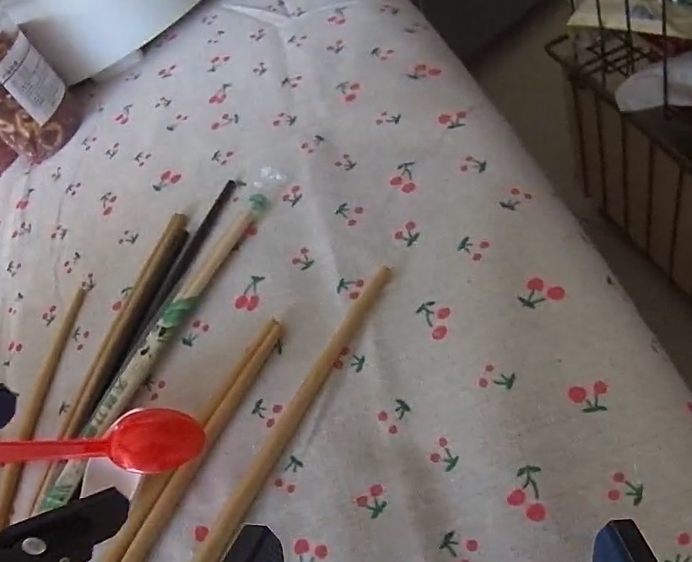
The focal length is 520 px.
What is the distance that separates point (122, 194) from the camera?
0.349 meters

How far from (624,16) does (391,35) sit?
0.510 feet

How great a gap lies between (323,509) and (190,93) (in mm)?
278

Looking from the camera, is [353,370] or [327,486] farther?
[353,370]

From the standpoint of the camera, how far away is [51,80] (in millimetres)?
380

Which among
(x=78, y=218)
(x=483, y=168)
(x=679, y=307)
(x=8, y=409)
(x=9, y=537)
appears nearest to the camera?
(x=9, y=537)

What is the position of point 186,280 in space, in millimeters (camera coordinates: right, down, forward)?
(-77, -1, 295)

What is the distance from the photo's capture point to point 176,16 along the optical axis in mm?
411

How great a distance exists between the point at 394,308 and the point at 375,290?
1.2cm

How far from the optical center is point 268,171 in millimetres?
311

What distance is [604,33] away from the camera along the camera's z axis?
14.85 inches

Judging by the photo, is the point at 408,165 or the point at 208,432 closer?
the point at 208,432

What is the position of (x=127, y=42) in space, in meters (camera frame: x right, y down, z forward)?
(-0.159, -0.171, 0.403)

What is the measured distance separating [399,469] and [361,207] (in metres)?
0.123

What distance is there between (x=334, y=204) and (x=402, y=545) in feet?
0.512

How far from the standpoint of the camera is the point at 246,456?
235 millimetres

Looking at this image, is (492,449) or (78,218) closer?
(492,449)

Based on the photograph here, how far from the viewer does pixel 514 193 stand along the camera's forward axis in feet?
0.841

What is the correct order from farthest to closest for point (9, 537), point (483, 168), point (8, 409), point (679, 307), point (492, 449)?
point (679, 307) > point (483, 168) > point (8, 409) > point (492, 449) > point (9, 537)

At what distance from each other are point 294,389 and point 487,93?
1.897 feet

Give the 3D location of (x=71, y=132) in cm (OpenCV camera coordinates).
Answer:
(-19.6, -10.9, 40.4)

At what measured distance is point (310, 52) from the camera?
1.186ft

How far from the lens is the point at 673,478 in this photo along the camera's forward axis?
17.5 centimetres
